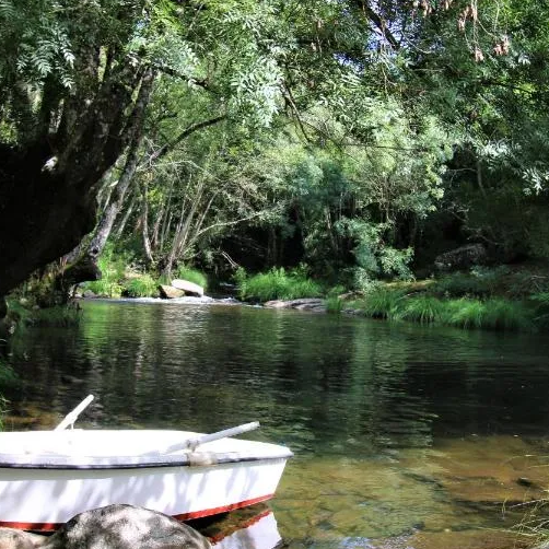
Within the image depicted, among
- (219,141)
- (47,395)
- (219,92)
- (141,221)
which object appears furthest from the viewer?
(141,221)

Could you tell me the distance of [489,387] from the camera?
42.6 ft

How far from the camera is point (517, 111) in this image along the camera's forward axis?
9.08 meters

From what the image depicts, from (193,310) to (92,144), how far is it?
19.2 metres

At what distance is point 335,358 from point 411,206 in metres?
16.0

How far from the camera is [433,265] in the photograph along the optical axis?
3266 centimetres

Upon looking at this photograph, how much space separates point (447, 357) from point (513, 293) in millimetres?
10536

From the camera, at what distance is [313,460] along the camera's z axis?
25.7 feet

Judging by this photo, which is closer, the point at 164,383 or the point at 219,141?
the point at 164,383

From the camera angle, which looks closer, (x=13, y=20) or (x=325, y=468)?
(x=13, y=20)

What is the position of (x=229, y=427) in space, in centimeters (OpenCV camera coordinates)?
(-55, 184, 905)

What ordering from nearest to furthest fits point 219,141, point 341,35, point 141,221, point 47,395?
1. point 341,35
2. point 47,395
3. point 219,141
4. point 141,221

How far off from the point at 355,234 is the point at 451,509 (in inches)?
1043

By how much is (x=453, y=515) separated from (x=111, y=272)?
27.6 m

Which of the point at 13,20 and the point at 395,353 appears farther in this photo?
the point at 395,353

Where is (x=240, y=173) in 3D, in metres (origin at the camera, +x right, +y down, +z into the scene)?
(-1.56, -4.59, 33.96)

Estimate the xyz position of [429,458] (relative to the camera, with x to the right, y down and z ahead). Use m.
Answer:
(1.67, 1.99, 8.10)

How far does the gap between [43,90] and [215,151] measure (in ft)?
67.9

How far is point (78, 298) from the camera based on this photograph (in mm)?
29058

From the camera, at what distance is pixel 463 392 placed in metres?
12.5

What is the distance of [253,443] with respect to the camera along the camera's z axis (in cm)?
655

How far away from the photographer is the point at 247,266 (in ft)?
136

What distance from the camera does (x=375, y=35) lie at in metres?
8.42
